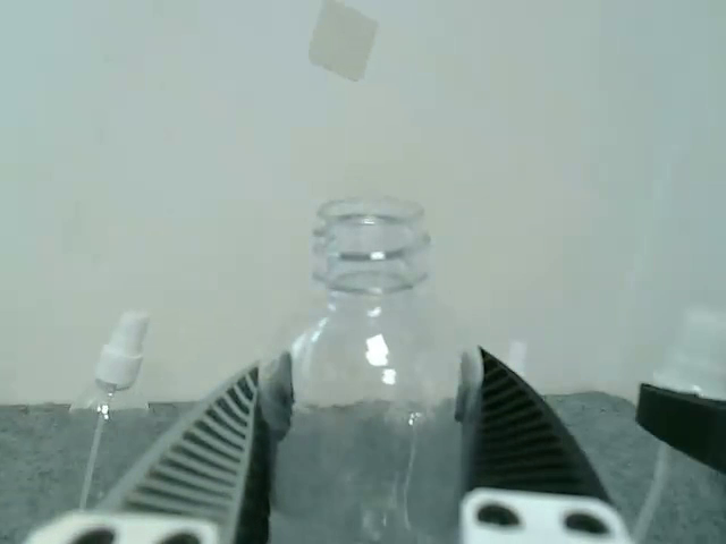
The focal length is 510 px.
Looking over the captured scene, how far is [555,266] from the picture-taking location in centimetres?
58.5

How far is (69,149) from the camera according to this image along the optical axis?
1.153 feet

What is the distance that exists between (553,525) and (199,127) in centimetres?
36.6

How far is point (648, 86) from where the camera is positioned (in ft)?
1.715

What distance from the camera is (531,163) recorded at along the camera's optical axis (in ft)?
1.677

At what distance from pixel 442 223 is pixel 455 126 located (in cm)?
9.3

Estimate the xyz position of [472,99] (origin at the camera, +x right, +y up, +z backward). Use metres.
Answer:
(0.106, 0.148, -0.454)

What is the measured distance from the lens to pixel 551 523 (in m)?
0.067

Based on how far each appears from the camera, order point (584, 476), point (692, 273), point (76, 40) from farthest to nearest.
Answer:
point (692, 273), point (76, 40), point (584, 476)

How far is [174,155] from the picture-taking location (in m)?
0.379

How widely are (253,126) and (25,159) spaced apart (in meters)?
0.154

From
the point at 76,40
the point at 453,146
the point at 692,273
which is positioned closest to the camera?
the point at 76,40

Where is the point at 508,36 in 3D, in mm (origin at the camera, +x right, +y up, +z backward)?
(134, 199, -445)

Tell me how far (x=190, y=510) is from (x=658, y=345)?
0.766 meters

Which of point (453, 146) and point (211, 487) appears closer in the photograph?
point (211, 487)

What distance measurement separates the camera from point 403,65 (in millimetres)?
416

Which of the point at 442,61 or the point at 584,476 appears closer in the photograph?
the point at 584,476

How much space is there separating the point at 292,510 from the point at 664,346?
2.450ft

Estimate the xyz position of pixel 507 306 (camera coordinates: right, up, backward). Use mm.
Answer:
(176, -44, -583)

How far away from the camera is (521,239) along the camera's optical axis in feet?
1.800

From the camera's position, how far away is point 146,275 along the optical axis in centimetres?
40.8

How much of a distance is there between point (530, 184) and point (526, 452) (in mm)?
480

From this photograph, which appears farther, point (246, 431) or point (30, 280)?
point (30, 280)
